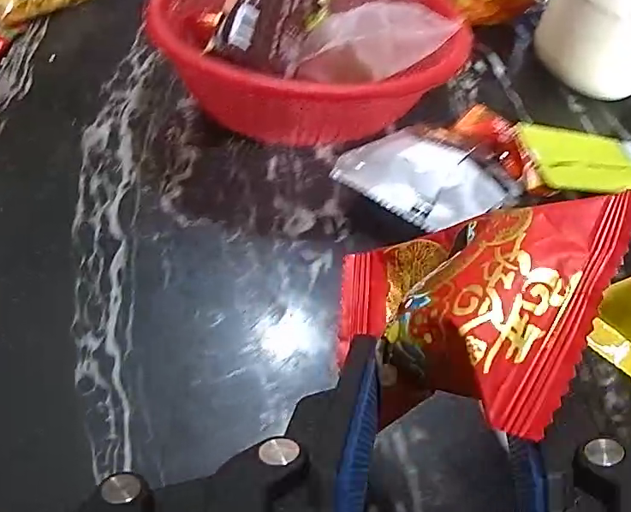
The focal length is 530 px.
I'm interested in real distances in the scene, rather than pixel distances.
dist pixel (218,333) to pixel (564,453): 0.153 m.
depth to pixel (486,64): 0.355 m.
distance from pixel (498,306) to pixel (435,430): 0.117 m.
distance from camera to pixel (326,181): 0.263 m.
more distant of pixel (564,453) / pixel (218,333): Pixel (218,333).
